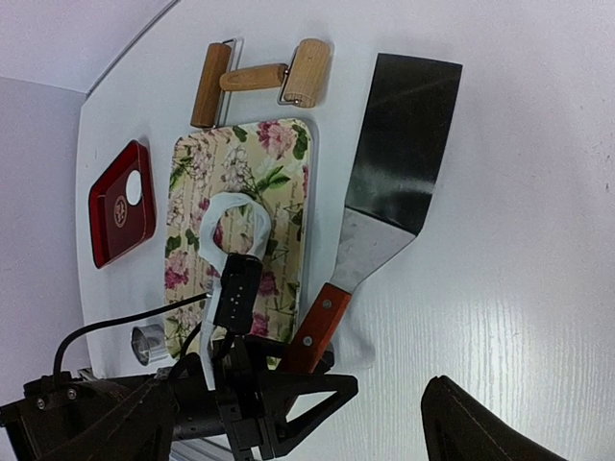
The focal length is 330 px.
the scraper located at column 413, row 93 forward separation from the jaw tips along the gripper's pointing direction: 193 millimetres
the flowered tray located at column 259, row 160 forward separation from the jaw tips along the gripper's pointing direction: 263 millimetres
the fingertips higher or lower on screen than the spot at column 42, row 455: Higher
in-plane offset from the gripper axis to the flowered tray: Left by 43 millimetres / up by 5 millimetres
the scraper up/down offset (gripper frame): Up by 79 millimetres
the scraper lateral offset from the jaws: Right by 85 millimetres
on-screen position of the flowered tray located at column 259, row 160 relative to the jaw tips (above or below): Above
